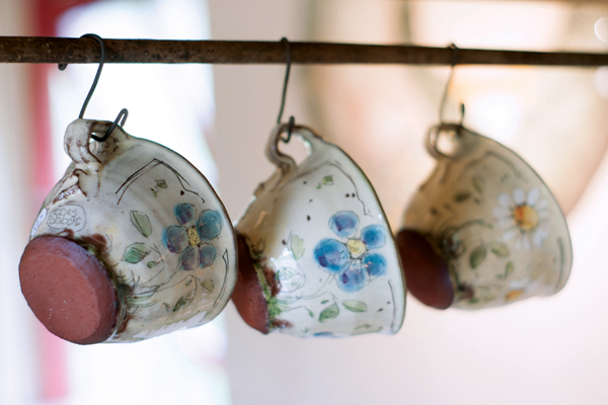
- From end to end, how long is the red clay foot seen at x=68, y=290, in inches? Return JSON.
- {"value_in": 2}
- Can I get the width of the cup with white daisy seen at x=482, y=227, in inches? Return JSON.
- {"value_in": 4}
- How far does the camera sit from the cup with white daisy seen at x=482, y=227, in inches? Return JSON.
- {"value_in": 17}
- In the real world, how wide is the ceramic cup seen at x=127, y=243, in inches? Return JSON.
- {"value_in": 3}
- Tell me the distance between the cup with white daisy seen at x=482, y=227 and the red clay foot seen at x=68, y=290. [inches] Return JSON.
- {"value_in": 8}
